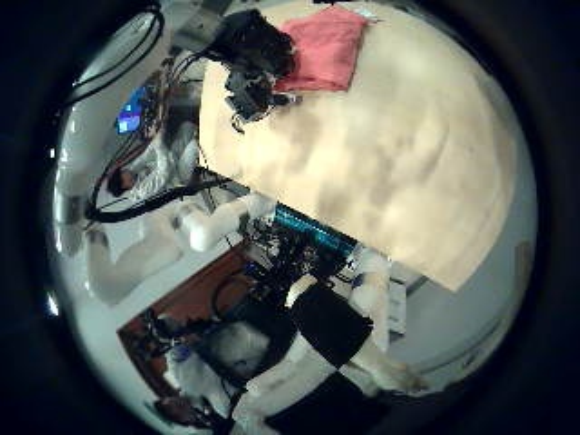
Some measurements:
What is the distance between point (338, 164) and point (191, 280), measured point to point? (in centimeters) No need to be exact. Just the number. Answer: 171
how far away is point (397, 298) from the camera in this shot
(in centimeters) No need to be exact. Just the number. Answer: 78
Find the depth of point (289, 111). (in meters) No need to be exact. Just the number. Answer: 0.31
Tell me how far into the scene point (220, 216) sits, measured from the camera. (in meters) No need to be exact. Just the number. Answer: 0.37
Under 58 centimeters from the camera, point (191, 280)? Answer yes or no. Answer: No.
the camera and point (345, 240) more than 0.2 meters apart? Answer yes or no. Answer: Yes.
